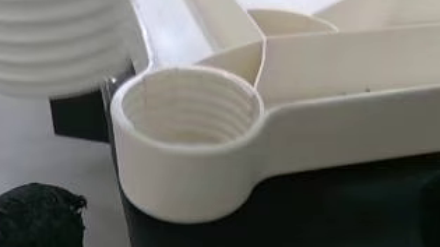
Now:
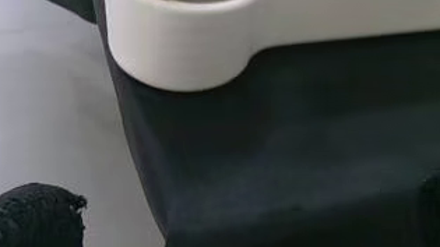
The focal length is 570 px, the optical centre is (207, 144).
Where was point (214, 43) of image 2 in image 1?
[214, 180]
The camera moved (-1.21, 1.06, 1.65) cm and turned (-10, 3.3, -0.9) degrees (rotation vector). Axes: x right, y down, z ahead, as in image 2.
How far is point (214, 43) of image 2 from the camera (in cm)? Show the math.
In image 1: (214, 180)
Lens distortion: small
Without the rotation = (214, 180) rotated by (10, -3.3, 0.9) degrees = (181, 80)
Parallax in y = 80 - 43 = 37 px
Pixels from centre = 80 - 144 = -64 px
Depth = (focal length * move down - pixels from centre * move ahead) / parallax = (570 * 1.06 - (-64) * 1.65) / 37 = (604.2 - (-105.6)) / 37 = 709.8 / 37 = 19.2 cm
